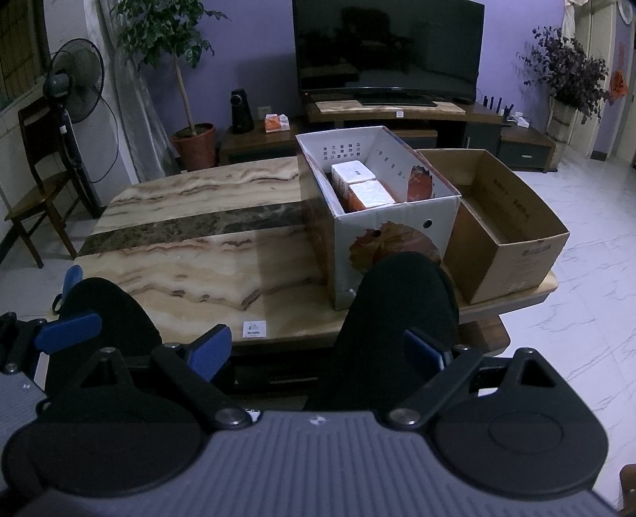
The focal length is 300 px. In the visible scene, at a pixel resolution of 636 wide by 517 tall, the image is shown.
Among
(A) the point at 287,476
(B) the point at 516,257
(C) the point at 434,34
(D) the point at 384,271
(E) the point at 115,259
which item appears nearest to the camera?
(A) the point at 287,476

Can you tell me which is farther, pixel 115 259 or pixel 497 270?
pixel 115 259

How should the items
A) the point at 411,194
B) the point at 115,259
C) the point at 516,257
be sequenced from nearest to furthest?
the point at 516,257, the point at 411,194, the point at 115,259

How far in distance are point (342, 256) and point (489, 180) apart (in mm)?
530

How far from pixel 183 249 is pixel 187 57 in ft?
3.34

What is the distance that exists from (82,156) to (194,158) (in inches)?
28.76

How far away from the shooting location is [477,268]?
0.49 m

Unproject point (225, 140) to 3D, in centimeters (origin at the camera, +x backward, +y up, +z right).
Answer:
(-157.5, 70.6, -54.6)

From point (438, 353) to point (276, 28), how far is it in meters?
1.89

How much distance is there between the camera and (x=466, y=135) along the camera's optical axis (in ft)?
5.03

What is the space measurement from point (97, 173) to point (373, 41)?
1.74 metres

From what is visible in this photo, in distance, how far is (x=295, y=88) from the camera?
163.9 centimetres

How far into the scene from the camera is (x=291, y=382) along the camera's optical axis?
0.66m

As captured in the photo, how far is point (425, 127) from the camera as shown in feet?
5.13

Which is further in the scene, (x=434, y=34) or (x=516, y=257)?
(x=434, y=34)

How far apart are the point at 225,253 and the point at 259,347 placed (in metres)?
0.26

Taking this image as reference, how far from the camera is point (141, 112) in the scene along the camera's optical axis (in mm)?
1281

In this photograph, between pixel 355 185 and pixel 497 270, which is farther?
pixel 355 185

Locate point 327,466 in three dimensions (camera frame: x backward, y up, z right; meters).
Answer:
(-0.043, -0.036, 0.001)

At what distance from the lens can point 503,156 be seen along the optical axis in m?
1.66

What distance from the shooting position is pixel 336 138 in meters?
0.65

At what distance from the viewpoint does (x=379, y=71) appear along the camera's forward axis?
1400 mm

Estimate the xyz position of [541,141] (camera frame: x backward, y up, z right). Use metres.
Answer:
(-1.612, 0.885, 1.650)
